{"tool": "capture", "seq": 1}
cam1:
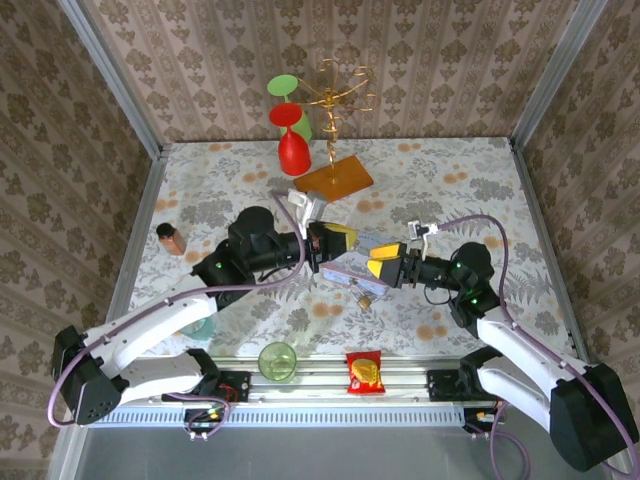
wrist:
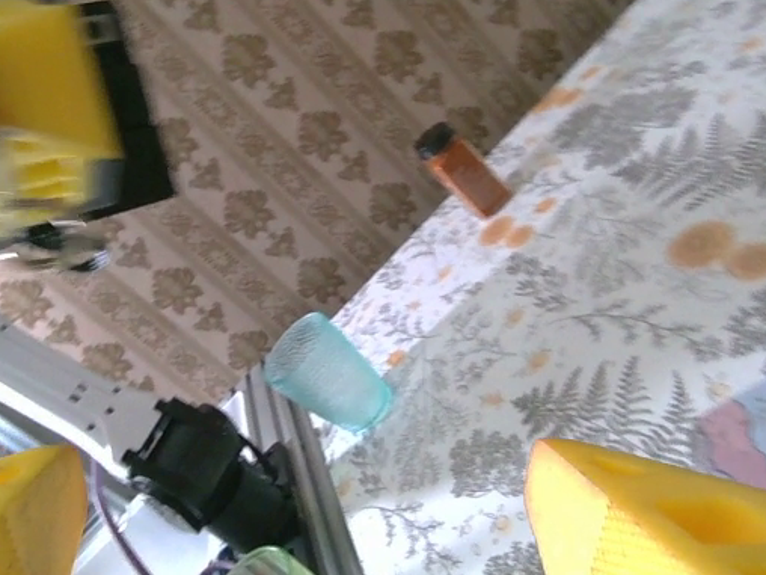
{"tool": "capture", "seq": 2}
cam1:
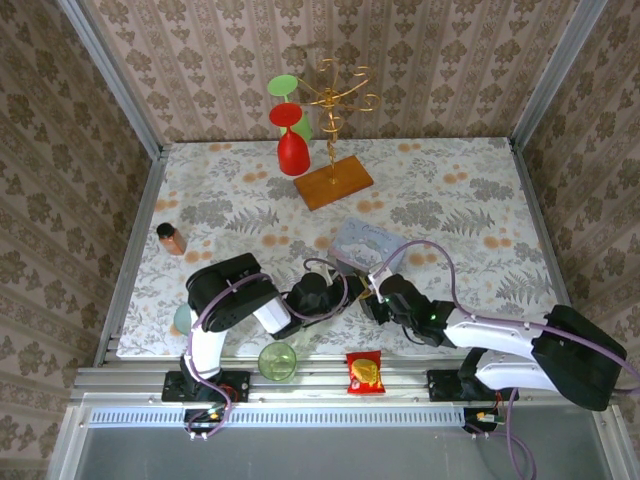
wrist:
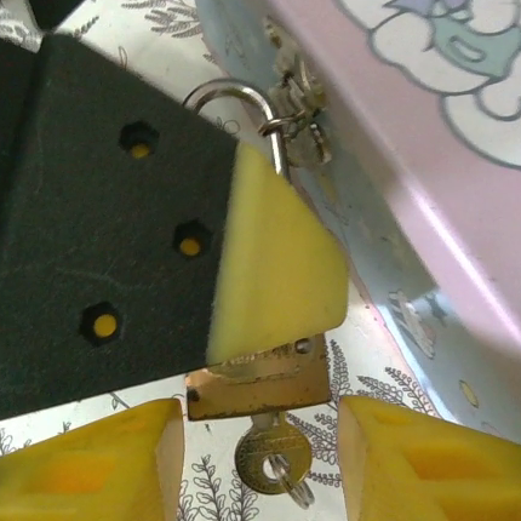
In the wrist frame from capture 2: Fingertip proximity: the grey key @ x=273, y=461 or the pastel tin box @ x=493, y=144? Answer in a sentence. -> The closer one is the grey key.
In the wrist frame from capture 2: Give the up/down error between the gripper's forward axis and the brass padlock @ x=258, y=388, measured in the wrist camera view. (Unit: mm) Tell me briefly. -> Should be 5 millimeters up.
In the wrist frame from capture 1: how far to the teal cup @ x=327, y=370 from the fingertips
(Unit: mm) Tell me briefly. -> Around 411 millimeters to the teal cup @ x=327, y=370.
